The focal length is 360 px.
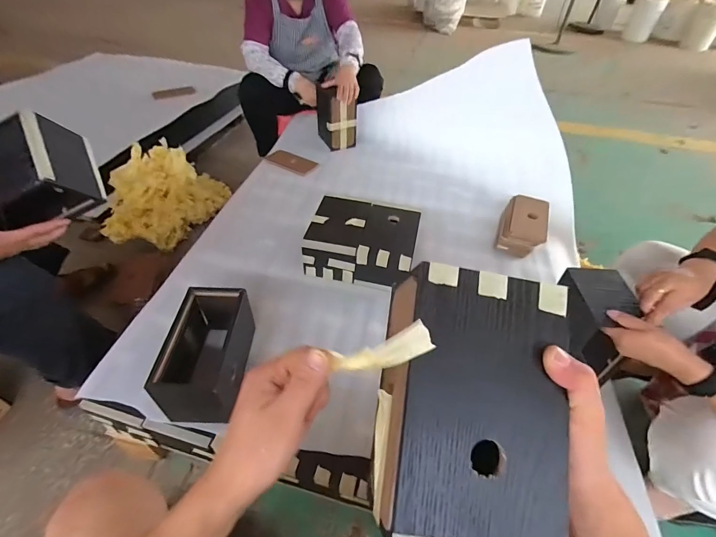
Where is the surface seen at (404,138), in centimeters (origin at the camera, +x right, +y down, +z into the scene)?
(18.0, -50.5, 140.0)

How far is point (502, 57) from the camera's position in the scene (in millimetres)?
1042

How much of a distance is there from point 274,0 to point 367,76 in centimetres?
49.7

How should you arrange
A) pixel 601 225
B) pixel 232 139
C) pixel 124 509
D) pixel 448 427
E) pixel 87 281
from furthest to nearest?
pixel 232 139
pixel 601 225
pixel 87 281
pixel 124 509
pixel 448 427

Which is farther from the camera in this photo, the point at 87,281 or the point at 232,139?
the point at 232,139

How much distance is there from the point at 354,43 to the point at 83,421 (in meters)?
1.566

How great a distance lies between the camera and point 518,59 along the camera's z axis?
39.84 inches

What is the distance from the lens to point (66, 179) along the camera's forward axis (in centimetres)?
60.3

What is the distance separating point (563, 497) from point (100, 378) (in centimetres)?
80.5

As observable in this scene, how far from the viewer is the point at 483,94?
1.139m

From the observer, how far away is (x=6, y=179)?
0.551 meters

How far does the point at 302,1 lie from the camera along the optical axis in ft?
4.965

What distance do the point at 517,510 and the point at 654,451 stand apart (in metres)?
0.599

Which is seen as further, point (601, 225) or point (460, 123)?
point (601, 225)

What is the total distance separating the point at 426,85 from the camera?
1.259m

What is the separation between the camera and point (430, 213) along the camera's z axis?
1.191 m

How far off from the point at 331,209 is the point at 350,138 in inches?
24.83

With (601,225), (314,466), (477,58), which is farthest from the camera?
(601,225)

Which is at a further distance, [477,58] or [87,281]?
[87,281]

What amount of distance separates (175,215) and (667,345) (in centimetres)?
142.0

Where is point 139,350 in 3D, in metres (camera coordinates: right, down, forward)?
(-0.473, 0.178, 0.780)

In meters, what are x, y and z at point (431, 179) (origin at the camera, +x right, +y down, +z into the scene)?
(0.275, -0.333, 1.345)

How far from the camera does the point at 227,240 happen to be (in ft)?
3.199
